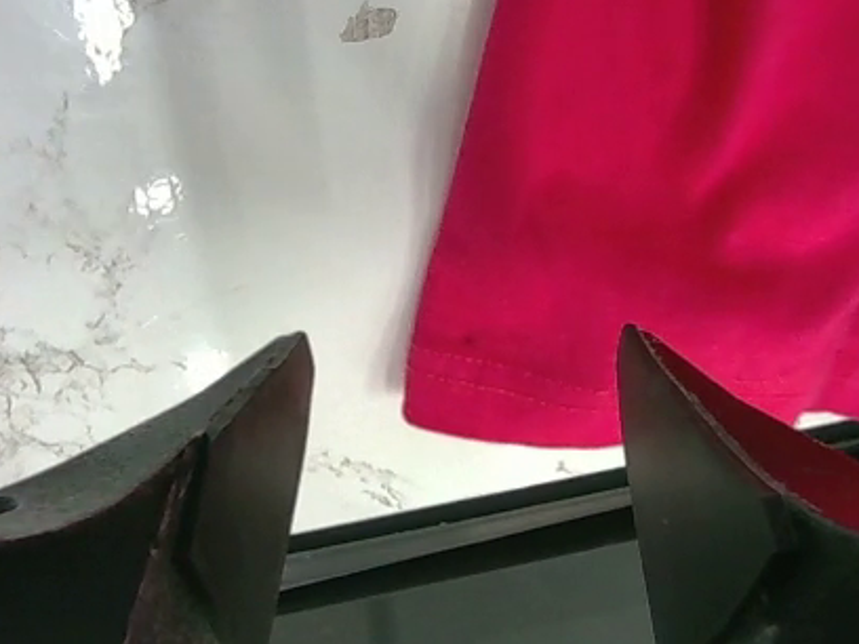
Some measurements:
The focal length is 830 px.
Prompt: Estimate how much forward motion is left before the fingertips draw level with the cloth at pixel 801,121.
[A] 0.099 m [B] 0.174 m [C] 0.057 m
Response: C

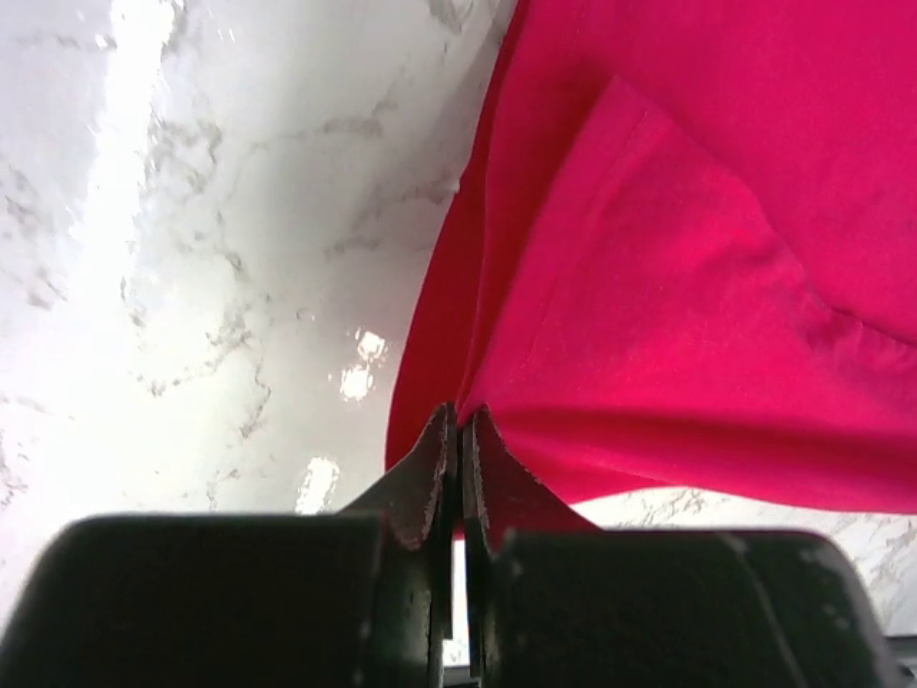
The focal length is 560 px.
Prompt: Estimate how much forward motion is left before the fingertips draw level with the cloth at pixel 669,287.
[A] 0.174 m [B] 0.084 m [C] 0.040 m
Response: B

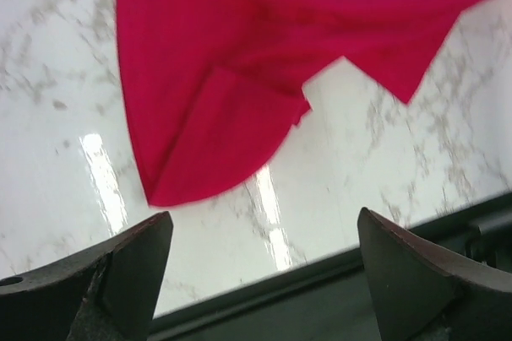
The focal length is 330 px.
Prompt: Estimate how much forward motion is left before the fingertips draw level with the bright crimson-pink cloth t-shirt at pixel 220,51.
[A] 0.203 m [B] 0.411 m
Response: A

